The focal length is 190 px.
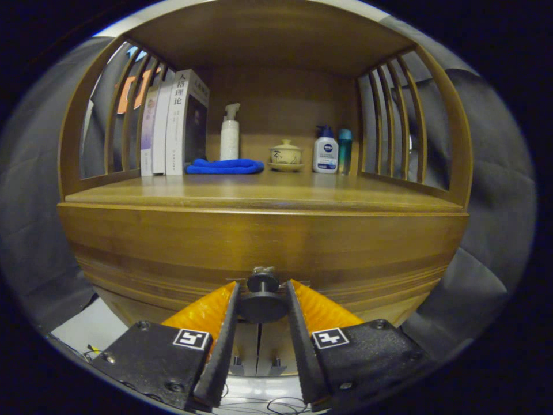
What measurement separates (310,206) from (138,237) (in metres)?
0.14

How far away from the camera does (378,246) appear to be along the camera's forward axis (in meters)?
0.14

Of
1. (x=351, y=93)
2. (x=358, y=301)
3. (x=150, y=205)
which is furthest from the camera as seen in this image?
(x=351, y=93)

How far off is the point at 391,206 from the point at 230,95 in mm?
483

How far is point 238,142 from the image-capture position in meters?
0.45

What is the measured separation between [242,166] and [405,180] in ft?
1.02

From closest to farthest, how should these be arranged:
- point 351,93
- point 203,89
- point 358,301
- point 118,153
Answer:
point 358,301 < point 118,153 < point 203,89 < point 351,93

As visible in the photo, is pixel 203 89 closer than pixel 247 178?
No

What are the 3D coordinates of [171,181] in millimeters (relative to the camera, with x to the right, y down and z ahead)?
(-138, -41, 216)

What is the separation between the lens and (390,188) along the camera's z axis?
24.7 cm

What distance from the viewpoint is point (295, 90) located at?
0.41 meters

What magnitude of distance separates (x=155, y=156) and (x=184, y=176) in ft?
0.32

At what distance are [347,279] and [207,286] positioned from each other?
12.6 centimetres

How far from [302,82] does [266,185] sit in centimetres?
43.0

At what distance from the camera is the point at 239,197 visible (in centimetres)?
13.0

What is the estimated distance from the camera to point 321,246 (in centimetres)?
13.6

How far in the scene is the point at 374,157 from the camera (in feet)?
1.32

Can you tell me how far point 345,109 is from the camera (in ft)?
1.41

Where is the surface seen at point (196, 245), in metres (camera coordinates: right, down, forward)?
(-0.061, 0.033, 0.129)

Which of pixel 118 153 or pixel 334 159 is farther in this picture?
pixel 334 159

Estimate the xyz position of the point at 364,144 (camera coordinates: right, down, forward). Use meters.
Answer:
(0.243, -0.197, 0.439)

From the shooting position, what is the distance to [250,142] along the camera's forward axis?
0.45 metres
